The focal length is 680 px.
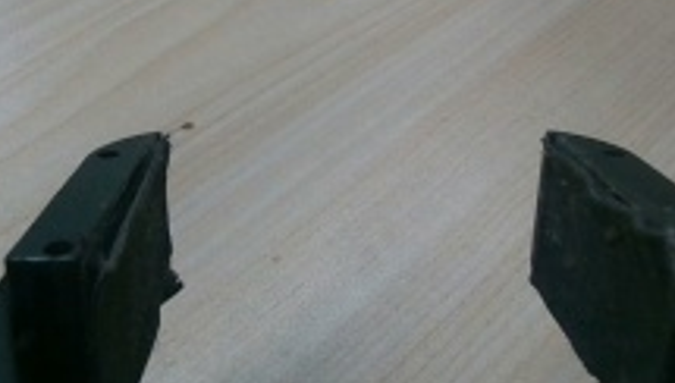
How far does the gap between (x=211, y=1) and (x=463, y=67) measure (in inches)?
2.92

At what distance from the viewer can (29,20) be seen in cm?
18.4

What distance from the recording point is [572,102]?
17.8 centimetres

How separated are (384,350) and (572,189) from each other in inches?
2.36

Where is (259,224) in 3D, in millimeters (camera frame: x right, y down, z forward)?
(-17, 7, 151)

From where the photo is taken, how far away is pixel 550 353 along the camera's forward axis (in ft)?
0.46

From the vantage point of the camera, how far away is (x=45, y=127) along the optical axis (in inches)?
6.40

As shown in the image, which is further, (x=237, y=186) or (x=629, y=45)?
(x=629, y=45)

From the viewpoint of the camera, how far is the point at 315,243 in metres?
0.15

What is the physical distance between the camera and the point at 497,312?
0.468 ft

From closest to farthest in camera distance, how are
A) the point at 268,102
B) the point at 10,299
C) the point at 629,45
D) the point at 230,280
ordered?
1. the point at 10,299
2. the point at 230,280
3. the point at 268,102
4. the point at 629,45

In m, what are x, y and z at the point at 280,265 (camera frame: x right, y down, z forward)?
(-0.012, 0.015, 0.145)

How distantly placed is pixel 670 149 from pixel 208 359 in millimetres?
121

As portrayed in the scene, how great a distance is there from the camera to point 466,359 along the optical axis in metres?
0.14

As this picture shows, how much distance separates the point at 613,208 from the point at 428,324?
6.6 centimetres

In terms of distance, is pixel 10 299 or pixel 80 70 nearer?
pixel 10 299

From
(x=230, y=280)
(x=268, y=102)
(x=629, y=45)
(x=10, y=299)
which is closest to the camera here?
(x=10, y=299)

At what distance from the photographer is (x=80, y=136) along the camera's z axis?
162mm

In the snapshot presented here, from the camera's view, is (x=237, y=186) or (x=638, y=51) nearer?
(x=237, y=186)

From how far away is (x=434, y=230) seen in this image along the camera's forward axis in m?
0.15

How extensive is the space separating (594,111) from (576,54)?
2.1 cm

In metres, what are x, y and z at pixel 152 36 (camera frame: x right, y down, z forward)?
(-0.051, -0.043, 0.183)

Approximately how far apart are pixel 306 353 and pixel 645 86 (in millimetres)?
116
